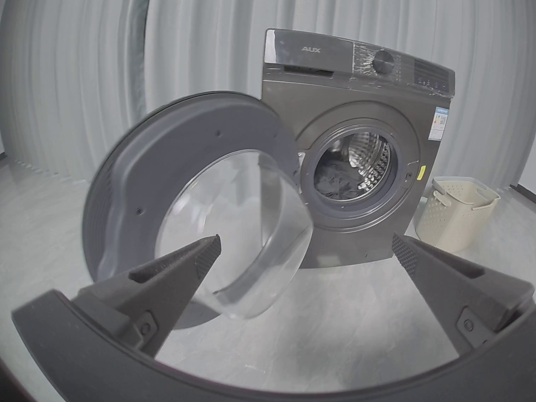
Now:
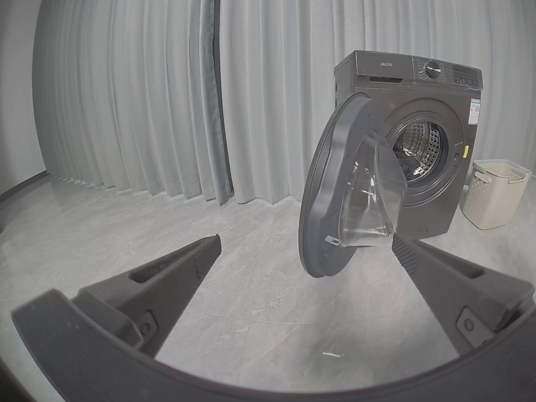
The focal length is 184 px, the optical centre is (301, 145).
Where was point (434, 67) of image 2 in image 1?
[386, 59]
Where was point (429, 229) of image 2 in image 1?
[369, 254]
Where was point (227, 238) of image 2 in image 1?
hidden
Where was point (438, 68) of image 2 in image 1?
[391, 62]
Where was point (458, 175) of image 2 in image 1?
[409, 199]
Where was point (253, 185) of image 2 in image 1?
hidden
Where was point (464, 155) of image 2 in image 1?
[419, 177]
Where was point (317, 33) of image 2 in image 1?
[260, 12]
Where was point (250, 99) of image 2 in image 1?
[177, 87]
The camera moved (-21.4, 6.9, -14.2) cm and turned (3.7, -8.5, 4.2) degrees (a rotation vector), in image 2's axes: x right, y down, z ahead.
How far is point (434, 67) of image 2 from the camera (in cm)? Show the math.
Same point in image 1: (386, 59)
Lens distortion: too large to triangulate
Estimated depth ≈ 53.5 cm
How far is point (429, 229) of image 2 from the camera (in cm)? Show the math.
Same point in image 1: (369, 254)
Lens distortion: too large to triangulate
Estimated depth ≈ 74.8 cm
